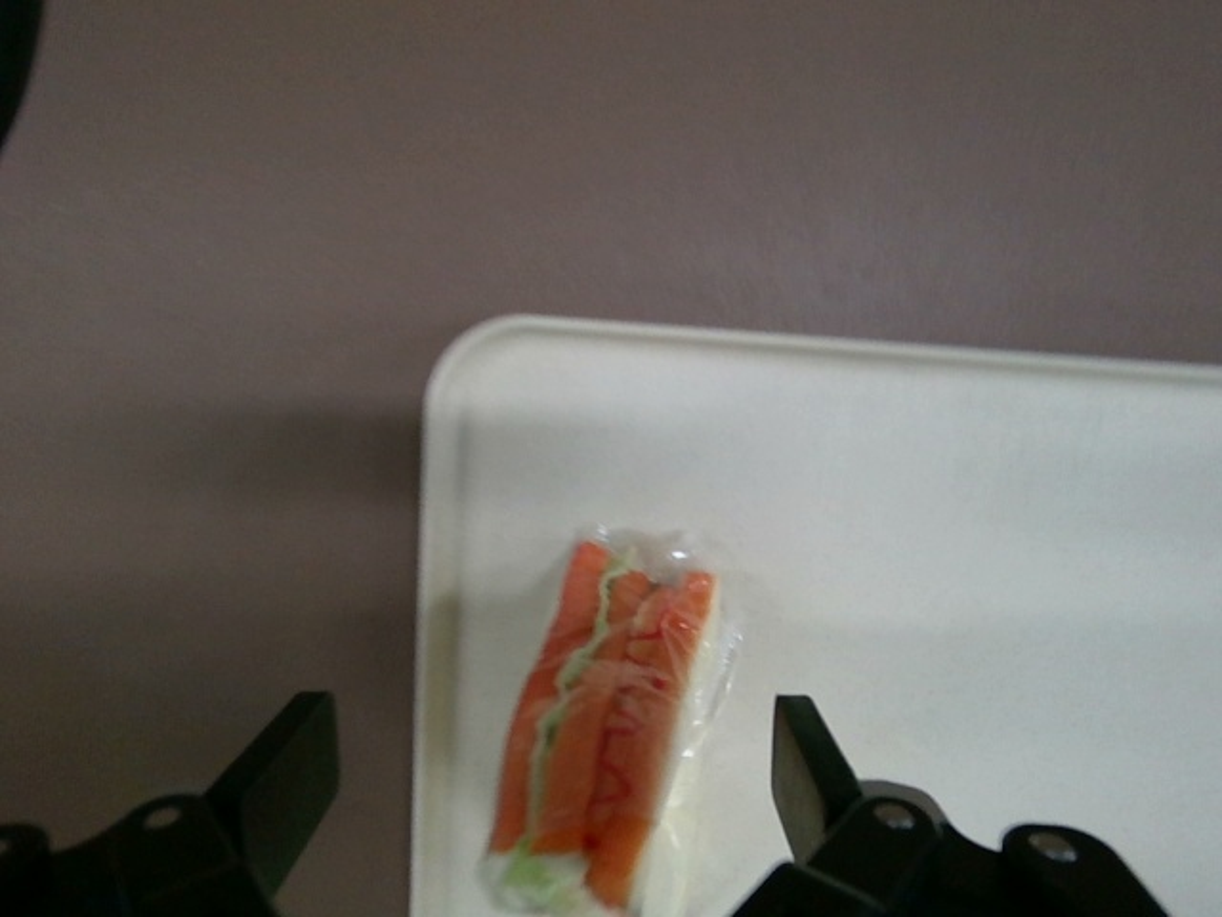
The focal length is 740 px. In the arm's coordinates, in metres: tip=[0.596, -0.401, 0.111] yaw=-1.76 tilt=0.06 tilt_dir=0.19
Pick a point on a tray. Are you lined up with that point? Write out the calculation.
Tray: pixel (955, 554)
Going straight down, the gripper lands at: (584, 597)
Gap right in the image: about 0.133 m
Gap up in the image: about 0.009 m
Image right, in the arm's axes = (cos(yaw), sin(yaw)) = (cos(-1.76), sin(-1.76)) = (-0.188, -0.982)
Image up, in the arm's axes = (-sin(yaw), cos(yaw)) = (0.982, -0.188)
Move = gap right * image right + gap up * image up = 0.133 * (-0.188, -0.982) + 0.009 * (0.982, -0.188) = (-0.016, -0.132) m
Target = tip + move = (0.596, -0.401) + (-0.016, -0.132) = (0.580, -0.533) m
Length of the move = sqrt((-0.016)^2 + (-0.132)^2) = 0.133 m
Lined up (within 0.02 m)? 0.133 >= 0.02, so no
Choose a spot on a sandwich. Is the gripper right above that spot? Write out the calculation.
Sandwich: pixel (611, 746)
Going straight down, the gripper lands at: (584, 597)
Gap right in the image: about 0.011 m
Gap up in the image: about -0.023 m
Image right, in the arm's axes = (cos(yaw), sin(yaw)) = (cos(-1.76), sin(-1.76)) = (-0.188, -0.982)
Image up, in the arm's axes = (-sin(yaw), cos(yaw)) = (0.982, -0.188)
Move = gap right * image right + gap up * image up = 0.011 * (-0.188, -0.982) + (-0.023) * (0.982, -0.188) = (-0.025, -0.006) m
Target = tip + move = (0.596, -0.401) + (-0.025, -0.006) = (0.571, -0.407) m
Length of the move = sqrt((-0.025)^2 + (-0.006)^2) = 0.026 m
Lined up (within 0.02 m)? 0.026 >= 0.02, so no
